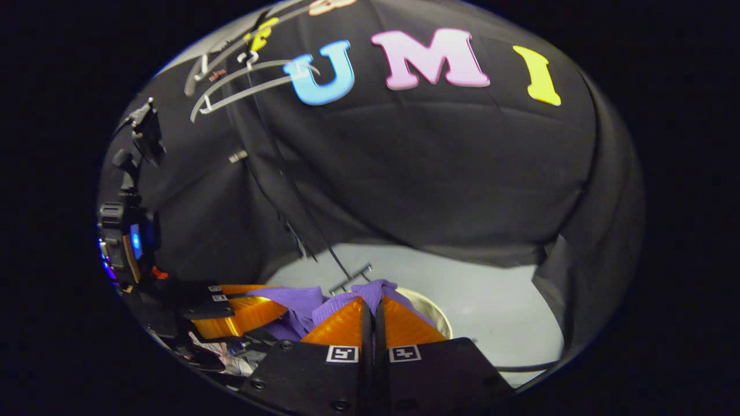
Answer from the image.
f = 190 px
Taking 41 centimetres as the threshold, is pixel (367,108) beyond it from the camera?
yes
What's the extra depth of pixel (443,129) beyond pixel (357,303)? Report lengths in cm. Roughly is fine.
39 centimetres
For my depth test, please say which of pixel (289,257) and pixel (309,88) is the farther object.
pixel (289,257)
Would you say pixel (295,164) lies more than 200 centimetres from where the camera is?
no
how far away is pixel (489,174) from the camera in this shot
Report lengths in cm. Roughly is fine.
55 centimetres
